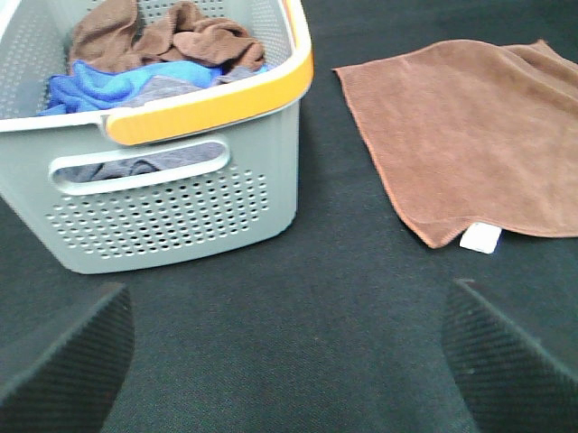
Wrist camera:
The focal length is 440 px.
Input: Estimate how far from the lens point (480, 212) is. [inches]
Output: Close to 17 inches.
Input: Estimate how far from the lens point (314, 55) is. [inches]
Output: Close to 25 inches.
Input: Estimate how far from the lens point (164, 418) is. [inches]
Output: Close to 13 inches.
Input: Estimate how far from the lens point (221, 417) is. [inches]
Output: Close to 13 inches.
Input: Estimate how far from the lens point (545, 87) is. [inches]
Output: Close to 22 inches.
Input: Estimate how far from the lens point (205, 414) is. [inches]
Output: Close to 13 inches.
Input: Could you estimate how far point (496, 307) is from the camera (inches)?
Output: 4 inches or so.
